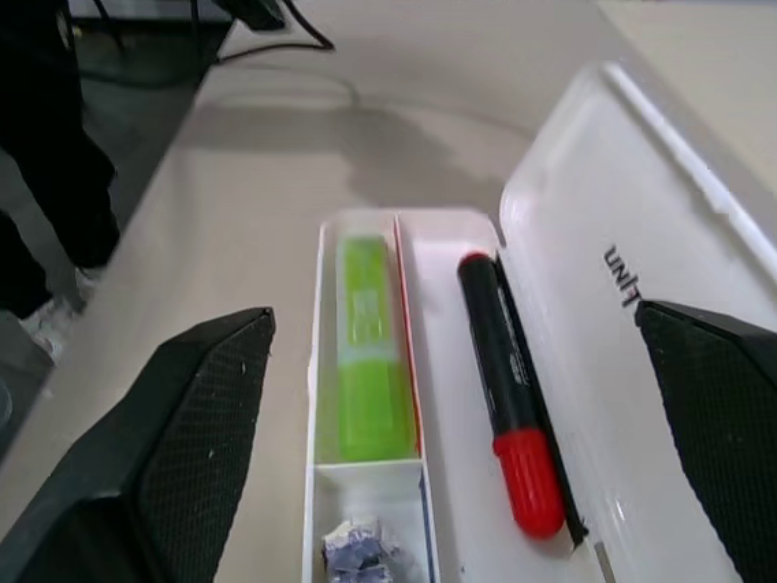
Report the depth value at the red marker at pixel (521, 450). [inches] It's 7 inches away.
